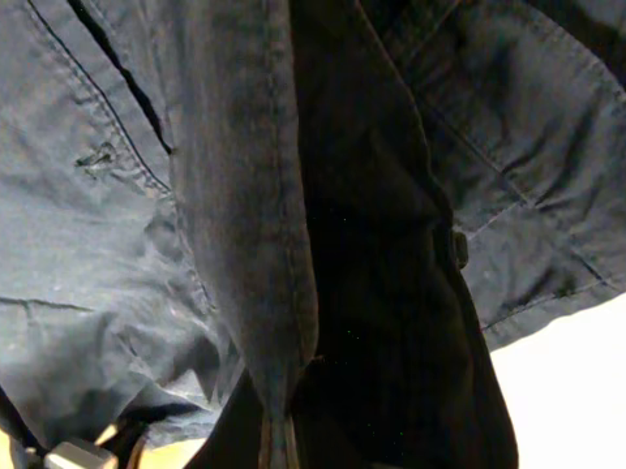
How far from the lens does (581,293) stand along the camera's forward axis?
0.176 metres

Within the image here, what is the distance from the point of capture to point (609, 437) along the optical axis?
23.1cm

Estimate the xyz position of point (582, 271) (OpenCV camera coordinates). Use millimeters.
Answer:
(102, 14, 171)

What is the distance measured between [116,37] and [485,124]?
0.499 ft

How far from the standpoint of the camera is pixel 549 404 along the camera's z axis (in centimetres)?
23.0

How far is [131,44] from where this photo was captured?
172 mm

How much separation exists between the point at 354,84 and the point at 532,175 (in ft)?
0.235

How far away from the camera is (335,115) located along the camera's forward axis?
15.0 cm

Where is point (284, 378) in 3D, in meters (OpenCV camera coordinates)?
(-0.005, 0.027, 0.078)

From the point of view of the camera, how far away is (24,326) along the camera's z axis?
262mm

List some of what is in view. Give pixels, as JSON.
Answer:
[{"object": "garment", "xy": [97, 196]}]

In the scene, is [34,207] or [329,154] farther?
[34,207]

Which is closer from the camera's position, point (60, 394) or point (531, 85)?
point (531, 85)

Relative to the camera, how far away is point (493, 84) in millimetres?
149

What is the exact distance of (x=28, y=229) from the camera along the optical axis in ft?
0.738

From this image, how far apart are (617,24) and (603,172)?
0.046 meters

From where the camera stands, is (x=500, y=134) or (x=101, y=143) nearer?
(x=500, y=134)

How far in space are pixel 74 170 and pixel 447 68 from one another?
0.176 meters
